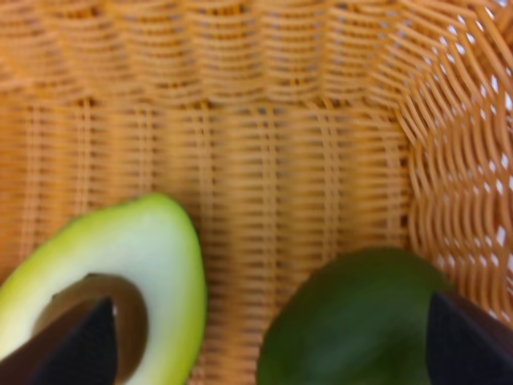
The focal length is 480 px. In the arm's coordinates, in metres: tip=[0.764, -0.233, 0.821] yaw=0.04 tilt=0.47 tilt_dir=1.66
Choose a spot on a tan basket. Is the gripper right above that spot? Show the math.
Tan basket: pixel (316, 130)
Where the gripper would land: (270, 281)
Gap right in the image ≈ 0.021 m
Gap up in the image ≈ 0.066 m
Image right, in the arm's axes = (cos(yaw), sin(yaw)) = (cos(0.04), sin(0.04)) = (0.999, 0.040)
Image up, in the arm's axes = (-sin(yaw), cos(yaw)) = (-0.040, 0.999)
Move = gap right × image right + gap up × image up = 0.021 × (0.999, 0.040) + 0.066 × (-0.040, 0.999) = (0.018, 0.067) m
Target = tip + move = (0.764, -0.233) + (0.018, 0.067) = (0.782, -0.166) m
Length of the move = √(0.018² + 0.067²) = 0.069 m
Lined up (within 0.02 m)? 0.069 ≥ 0.02, so no
